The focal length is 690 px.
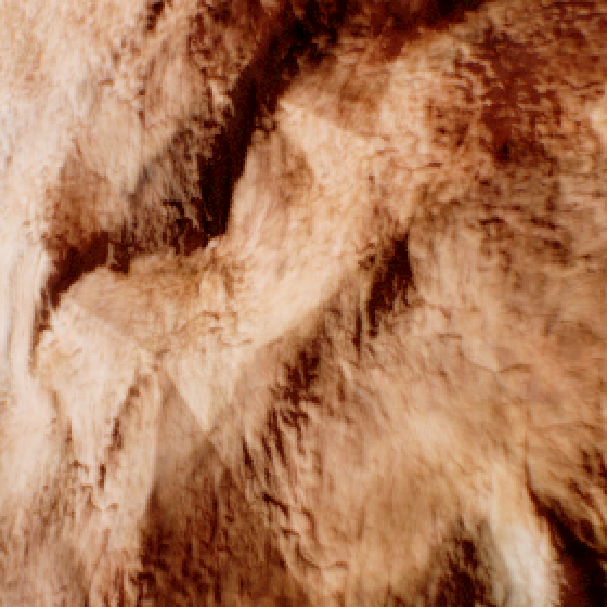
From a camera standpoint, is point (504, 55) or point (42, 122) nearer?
point (504, 55)

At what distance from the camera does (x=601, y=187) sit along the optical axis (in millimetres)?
2140

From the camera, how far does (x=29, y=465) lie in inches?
134

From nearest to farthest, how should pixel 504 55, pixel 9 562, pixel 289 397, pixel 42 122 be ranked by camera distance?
pixel 289 397, pixel 504 55, pixel 9 562, pixel 42 122

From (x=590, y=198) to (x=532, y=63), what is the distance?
0.75 meters

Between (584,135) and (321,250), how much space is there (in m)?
0.94

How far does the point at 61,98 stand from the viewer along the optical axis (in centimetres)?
405

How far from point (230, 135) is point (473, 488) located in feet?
6.41

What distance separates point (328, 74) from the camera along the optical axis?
3037 millimetres

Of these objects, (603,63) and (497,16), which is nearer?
(603,63)

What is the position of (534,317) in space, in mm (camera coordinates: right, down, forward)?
(620, 41, 1961)

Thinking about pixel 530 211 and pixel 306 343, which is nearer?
pixel 530 211

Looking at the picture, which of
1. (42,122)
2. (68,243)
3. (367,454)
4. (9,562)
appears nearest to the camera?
(367,454)

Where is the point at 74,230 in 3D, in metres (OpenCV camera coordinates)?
(-1.26, -0.40, 3.70)

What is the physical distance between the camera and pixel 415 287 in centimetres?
225

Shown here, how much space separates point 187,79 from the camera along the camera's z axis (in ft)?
11.2

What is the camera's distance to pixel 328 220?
270 centimetres

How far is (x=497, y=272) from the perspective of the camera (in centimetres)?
211

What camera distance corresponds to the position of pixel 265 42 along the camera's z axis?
327 centimetres

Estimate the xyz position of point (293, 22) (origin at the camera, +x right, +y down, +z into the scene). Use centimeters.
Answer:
(-6, -130, 324)

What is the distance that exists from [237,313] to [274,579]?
3.40ft

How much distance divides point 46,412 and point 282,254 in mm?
1611

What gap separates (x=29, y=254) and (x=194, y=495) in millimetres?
1934
